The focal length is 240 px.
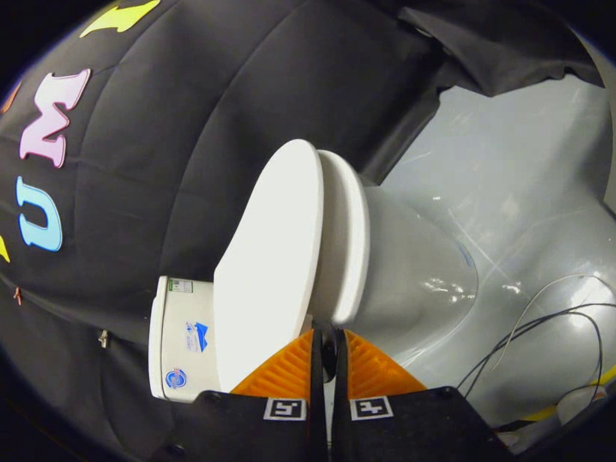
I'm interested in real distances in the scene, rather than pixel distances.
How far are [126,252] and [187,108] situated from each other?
0.613 m

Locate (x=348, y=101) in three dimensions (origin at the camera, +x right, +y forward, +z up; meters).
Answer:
(0.127, 0.700, 0.504)

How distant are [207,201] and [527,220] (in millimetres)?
965

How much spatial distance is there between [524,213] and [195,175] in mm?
976

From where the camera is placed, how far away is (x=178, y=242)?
77.5cm

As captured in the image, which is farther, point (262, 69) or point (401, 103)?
point (401, 103)

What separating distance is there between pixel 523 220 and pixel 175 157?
3.342 ft

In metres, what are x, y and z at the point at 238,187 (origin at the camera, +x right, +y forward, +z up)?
(-0.227, 0.748, 0.161)

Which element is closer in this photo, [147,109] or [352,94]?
[147,109]

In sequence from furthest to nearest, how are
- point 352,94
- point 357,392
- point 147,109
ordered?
point 352,94 > point 147,109 > point 357,392

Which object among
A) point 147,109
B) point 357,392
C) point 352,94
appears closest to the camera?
point 357,392

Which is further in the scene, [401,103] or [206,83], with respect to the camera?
[401,103]

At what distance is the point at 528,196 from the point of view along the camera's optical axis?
459 millimetres

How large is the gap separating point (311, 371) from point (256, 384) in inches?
1.09

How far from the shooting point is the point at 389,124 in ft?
2.873

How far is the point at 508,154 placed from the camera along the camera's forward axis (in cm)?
53.9

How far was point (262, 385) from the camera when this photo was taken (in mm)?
82

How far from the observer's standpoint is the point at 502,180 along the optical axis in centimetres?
55.1

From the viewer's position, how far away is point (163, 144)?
56.5 cm

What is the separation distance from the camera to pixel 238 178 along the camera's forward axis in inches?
28.72

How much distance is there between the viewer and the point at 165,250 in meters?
0.772

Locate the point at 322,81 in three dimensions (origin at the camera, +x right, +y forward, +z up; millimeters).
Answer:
(32, 618, 539)

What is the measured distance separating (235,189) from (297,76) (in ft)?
1.488
